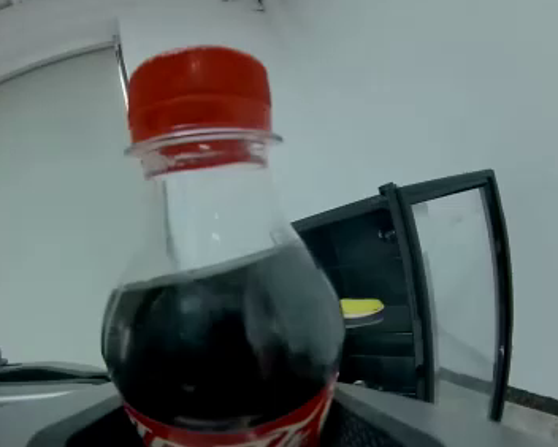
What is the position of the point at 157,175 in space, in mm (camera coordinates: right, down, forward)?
(-23, -10, 42)

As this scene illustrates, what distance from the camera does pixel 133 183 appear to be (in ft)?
3.652

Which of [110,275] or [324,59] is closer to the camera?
[110,275]

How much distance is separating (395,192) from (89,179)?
1317 millimetres

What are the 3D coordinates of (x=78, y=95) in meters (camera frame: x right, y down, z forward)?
(-1.092, -0.791, 1.040)

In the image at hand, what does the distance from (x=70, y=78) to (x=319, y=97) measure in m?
1.491

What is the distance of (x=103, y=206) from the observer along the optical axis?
3.358 feet

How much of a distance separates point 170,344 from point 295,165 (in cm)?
149.7

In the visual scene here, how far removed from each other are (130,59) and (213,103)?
1754 mm

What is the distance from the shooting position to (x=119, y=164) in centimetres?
109.7

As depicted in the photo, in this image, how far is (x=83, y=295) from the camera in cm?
89.7

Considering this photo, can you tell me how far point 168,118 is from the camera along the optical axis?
0.039m

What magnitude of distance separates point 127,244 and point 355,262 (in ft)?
3.484

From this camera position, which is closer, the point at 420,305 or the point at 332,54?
the point at 420,305

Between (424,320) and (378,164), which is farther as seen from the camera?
(378,164)

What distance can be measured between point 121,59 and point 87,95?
32.1cm

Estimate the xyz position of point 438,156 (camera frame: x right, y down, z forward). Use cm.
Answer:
(70.7, -31.4, 100.4)

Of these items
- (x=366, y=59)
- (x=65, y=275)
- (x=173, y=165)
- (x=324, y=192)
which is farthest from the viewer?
(x=324, y=192)

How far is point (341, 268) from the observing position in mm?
984

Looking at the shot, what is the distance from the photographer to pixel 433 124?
98.3 centimetres

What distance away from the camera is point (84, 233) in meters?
0.956

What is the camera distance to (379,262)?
2.807 feet

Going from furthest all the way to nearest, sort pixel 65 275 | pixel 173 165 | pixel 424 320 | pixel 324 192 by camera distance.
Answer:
pixel 324 192, pixel 65 275, pixel 424 320, pixel 173 165
